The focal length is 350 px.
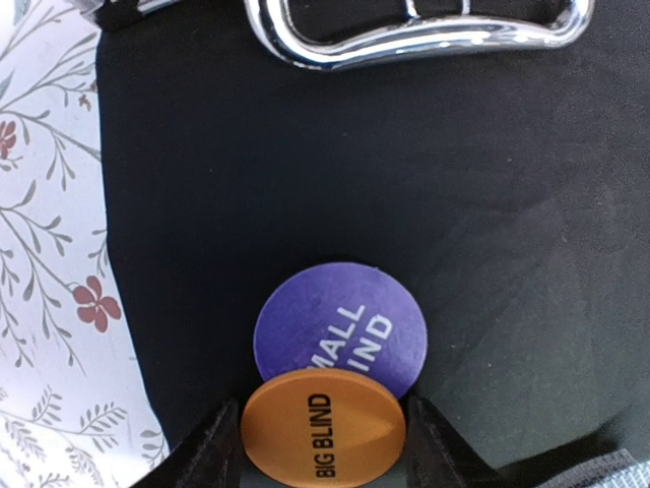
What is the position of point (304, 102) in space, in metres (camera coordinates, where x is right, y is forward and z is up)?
(-0.005, 0.087, 0.036)

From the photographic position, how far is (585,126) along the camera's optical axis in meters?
0.085

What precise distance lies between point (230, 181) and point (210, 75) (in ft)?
0.103

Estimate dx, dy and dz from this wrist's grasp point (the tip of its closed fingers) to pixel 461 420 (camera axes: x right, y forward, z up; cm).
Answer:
(4.4, 0.0, -0.6)

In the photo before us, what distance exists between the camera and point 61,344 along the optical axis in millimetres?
95

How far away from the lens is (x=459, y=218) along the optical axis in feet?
0.291

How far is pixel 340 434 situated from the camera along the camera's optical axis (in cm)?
8.6

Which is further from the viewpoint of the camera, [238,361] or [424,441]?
[238,361]

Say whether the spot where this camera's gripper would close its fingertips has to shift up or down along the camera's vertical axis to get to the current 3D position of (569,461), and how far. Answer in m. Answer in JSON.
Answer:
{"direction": "down", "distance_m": 0.038}

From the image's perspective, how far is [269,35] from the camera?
0.071m

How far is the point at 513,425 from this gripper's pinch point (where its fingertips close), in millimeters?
66

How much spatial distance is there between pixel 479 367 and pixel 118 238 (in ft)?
0.377

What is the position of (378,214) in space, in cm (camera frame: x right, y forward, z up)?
(1.5, 8.9, 0.7)

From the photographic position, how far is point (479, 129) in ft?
0.284

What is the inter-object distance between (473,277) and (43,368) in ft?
0.504

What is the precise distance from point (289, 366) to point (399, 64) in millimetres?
88

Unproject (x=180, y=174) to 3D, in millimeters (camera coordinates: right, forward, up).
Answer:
(-39, 89, 18)

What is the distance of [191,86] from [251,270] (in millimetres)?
55

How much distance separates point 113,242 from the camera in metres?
0.091

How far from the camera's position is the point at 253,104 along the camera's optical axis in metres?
0.087

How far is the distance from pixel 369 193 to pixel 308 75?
0.036m

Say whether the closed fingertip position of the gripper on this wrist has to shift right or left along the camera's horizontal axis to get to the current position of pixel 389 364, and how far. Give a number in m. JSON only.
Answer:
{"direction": "right", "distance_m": 0.018}

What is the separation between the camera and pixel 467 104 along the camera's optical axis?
0.086 metres
